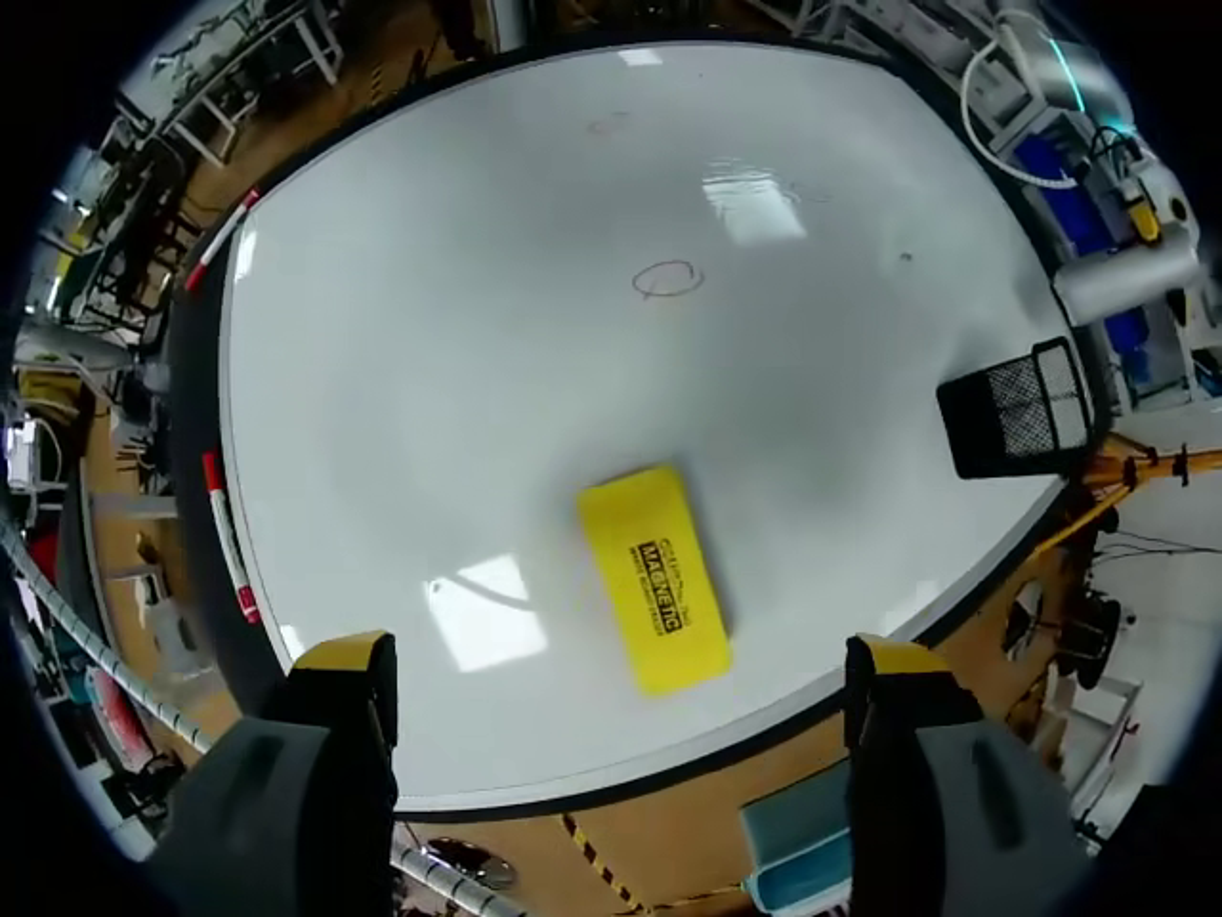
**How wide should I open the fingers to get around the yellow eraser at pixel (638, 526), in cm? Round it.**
Best guess: 4cm.

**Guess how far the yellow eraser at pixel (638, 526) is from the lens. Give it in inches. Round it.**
About 7in from the camera.

